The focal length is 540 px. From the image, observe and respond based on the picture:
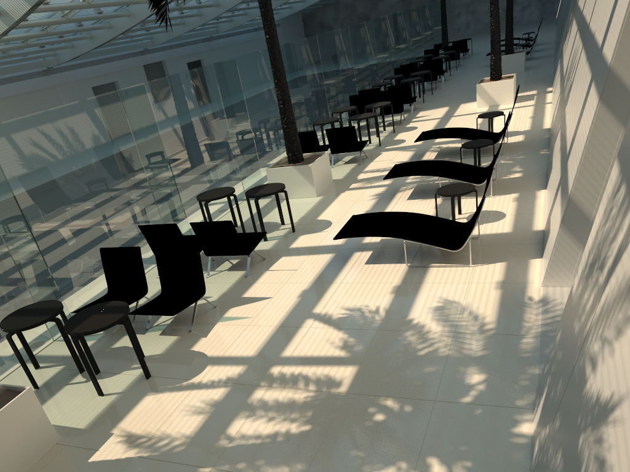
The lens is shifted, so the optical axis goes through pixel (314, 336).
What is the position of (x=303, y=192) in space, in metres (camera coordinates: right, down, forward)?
(-0.24, -2.87, 10.74)

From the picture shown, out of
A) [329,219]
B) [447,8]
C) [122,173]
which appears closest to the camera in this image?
[122,173]

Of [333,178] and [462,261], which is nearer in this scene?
[462,261]

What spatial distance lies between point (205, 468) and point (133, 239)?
5.12 meters

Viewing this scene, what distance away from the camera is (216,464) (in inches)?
177

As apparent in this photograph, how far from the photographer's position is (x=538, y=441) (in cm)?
380

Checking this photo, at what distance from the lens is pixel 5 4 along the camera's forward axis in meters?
12.7

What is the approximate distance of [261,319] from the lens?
6605mm

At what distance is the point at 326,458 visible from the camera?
4326 mm

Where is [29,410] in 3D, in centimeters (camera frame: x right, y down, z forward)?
(-259, 68, 487)

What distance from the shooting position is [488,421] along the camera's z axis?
435 centimetres

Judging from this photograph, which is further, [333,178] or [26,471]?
[333,178]

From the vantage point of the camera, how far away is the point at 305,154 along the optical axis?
1132cm

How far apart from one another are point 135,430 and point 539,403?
3.60m

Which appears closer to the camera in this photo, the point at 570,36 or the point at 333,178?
the point at 333,178

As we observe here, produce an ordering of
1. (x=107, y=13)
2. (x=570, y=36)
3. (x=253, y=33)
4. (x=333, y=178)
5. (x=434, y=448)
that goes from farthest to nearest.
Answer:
(x=253, y=33)
(x=107, y=13)
(x=570, y=36)
(x=333, y=178)
(x=434, y=448)

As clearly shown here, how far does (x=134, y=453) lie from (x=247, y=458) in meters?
1.11

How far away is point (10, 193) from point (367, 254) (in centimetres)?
453

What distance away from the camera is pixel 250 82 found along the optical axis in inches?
452

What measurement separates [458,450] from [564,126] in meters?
6.25

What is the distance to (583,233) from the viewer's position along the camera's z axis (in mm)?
5581

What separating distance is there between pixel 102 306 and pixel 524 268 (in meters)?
4.93

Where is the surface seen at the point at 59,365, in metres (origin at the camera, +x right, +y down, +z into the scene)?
(-3.10, 0.36, 6.52)
